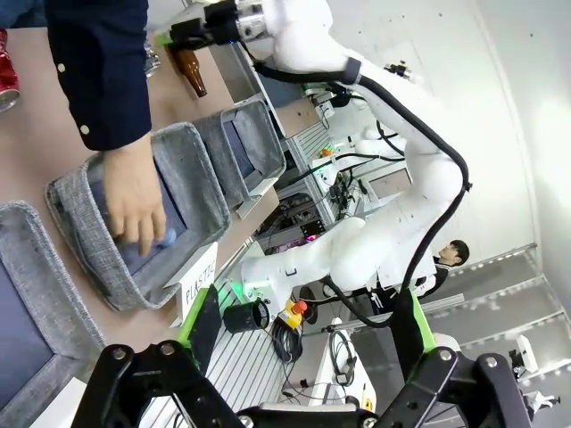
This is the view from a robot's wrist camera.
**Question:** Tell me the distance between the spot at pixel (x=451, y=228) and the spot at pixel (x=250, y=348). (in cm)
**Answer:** 344.8 centimetres.

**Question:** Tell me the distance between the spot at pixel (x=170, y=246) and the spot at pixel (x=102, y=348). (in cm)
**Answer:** 27.3 centimetres.

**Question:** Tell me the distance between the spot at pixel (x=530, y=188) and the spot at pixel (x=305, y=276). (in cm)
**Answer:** 356.9 centimetres.

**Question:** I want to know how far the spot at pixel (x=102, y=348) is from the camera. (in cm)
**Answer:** 32.2 centimetres.

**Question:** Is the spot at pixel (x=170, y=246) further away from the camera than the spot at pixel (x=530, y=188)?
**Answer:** No.

